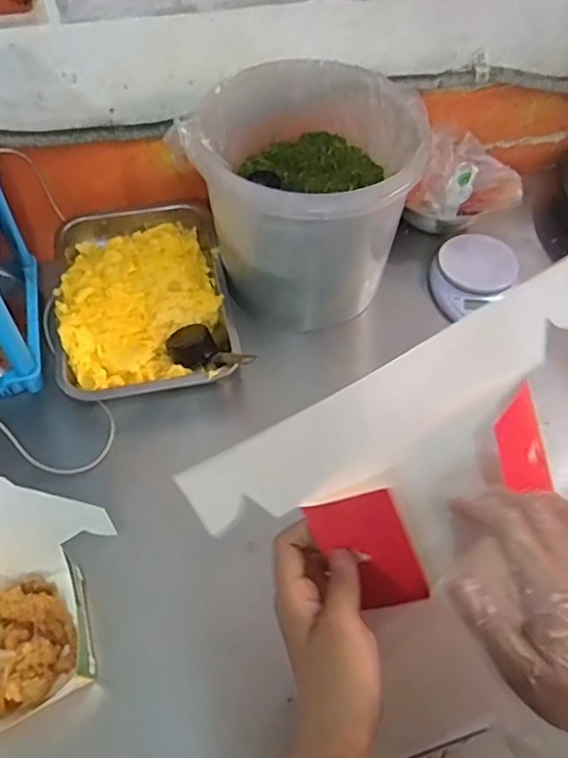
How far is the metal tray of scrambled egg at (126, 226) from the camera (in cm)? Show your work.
Edges: (141, 208), (141, 395)
Actual size ≈ 23.8 cm
Size in the image = 395 - 208 = 187 px
Focal length ≈ 610 px
Distance from the camera = focal length * actual size / size in the image = 610 * 23.8 / 187 = 77.6 cm
